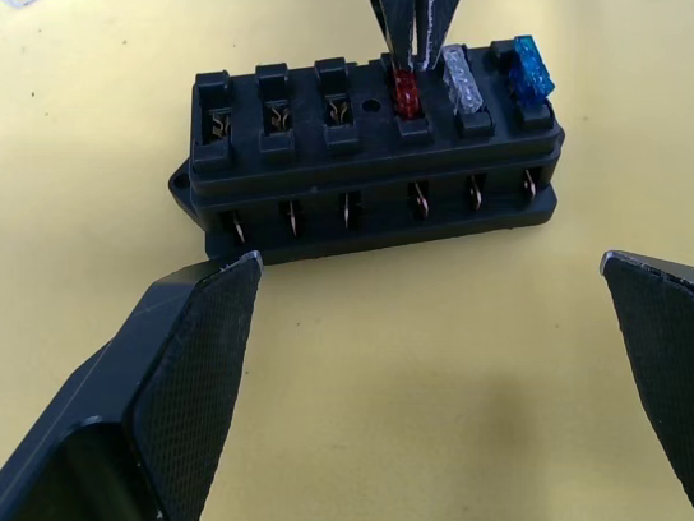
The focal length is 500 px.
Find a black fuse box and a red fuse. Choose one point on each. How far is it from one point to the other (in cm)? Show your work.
Black fuse box: pixel (305, 167), depth ≈ 11.9 cm
Red fuse: pixel (407, 102), depth ≈ 12.4 cm
Gap across the image ≈ 3.0 cm
Depth gap = 12.4 − 11.9 = 0.5 cm
Straight-line distance = √(gap across the image² + depth gap²) = √(3.0² + 0.5²) = 3.0 cm
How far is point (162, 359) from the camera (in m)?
0.061
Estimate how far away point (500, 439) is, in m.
0.112
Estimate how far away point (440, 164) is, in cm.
12.5
